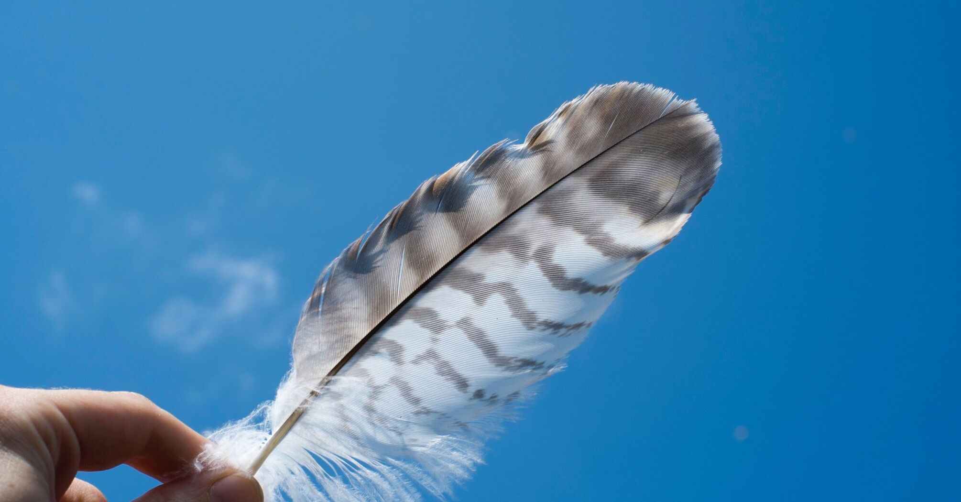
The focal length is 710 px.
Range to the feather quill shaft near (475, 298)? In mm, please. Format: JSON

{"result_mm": 208}

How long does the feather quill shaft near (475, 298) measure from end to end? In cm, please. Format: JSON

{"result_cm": 16.5}

